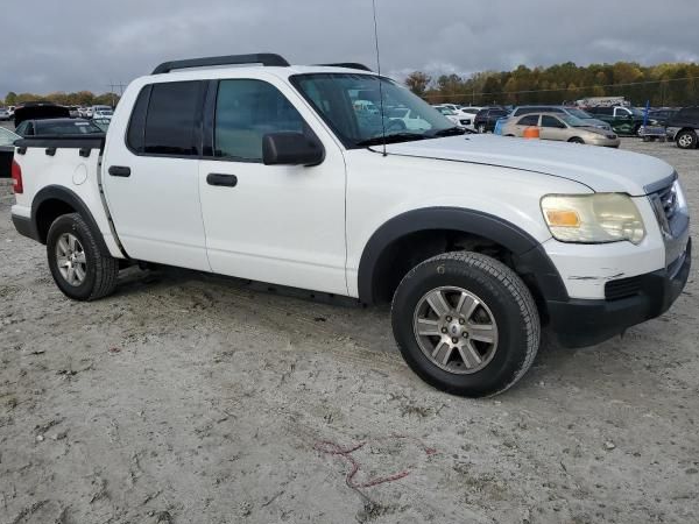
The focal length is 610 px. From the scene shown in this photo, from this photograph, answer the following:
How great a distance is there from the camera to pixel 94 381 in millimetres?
3702

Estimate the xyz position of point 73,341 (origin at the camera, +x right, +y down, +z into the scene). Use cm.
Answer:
(-196, 57, 433)

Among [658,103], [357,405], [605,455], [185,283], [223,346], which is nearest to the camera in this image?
[605,455]

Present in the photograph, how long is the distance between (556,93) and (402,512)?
53.4 metres

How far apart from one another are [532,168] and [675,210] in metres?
1.06

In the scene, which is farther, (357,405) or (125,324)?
(125,324)

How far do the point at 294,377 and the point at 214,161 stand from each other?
1476 millimetres

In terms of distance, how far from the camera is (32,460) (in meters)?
2.90

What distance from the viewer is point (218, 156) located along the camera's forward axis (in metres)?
3.94

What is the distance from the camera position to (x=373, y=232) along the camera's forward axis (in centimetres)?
339

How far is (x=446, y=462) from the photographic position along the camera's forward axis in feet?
9.16

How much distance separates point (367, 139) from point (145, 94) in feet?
6.11

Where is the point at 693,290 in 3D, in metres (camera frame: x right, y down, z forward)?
(2.82, 0.23, 4.98)

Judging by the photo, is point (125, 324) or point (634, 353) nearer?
point (634, 353)

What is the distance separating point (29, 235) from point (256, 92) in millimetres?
2879

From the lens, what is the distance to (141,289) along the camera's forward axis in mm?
5532

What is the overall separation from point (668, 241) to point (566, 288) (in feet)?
2.12

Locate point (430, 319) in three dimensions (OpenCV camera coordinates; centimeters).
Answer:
(44, 32, 335)

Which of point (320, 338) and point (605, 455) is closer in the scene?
point (605, 455)

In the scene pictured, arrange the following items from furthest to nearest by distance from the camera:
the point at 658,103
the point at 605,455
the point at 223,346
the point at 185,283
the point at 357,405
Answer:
the point at 658,103 > the point at 185,283 > the point at 223,346 > the point at 357,405 > the point at 605,455

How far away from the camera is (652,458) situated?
9.09 ft

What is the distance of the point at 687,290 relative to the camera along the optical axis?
4.99 metres

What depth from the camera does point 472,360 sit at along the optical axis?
3.24 m
